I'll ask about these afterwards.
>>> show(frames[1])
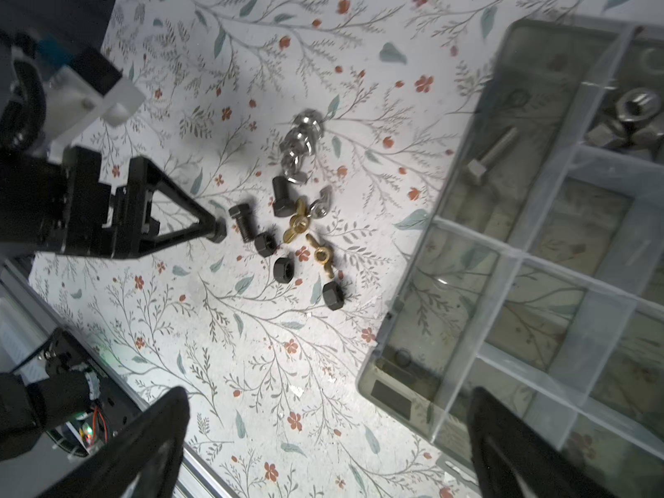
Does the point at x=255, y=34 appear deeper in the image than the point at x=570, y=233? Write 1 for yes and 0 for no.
1
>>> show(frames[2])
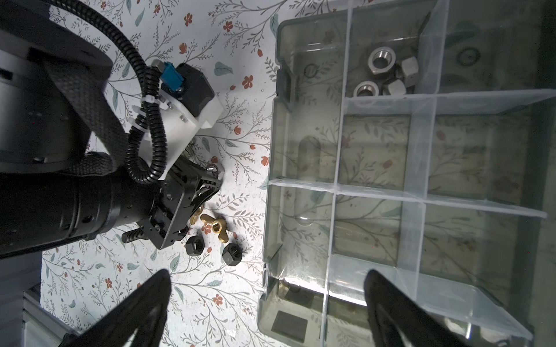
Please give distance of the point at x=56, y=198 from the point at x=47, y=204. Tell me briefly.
5 millimeters
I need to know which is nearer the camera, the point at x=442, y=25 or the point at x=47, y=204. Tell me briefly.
The point at x=47, y=204, it seems.
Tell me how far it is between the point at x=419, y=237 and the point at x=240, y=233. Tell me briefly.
roughly 195 millimeters
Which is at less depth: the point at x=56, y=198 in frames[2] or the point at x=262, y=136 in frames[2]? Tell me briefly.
The point at x=56, y=198 in frames[2] is nearer.
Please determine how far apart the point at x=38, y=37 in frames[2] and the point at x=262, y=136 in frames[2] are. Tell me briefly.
Around 190 millimeters, point to point.
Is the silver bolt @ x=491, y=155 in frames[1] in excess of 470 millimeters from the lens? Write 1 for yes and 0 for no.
0
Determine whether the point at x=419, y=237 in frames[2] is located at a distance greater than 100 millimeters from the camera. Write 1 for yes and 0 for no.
1
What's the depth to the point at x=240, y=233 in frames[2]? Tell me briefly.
That's 265 millimeters.
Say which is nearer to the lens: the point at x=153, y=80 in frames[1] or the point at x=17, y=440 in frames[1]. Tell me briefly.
The point at x=17, y=440 in frames[1] is closer to the camera.
